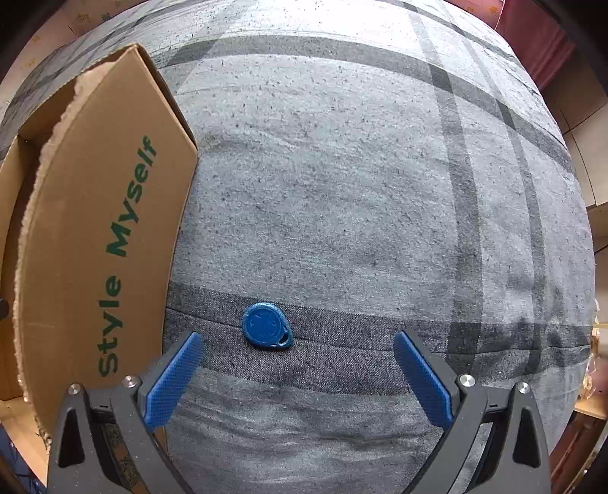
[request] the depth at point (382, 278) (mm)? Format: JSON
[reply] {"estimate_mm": 148}
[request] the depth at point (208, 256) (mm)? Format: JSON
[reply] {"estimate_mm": 149}
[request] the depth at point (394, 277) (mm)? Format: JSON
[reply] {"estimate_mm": 148}
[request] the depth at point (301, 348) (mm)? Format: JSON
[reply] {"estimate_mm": 143}
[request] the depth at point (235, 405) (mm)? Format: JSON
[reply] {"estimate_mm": 136}
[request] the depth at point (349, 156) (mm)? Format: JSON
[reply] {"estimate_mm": 158}
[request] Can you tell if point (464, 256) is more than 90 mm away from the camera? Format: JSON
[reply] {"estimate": true}
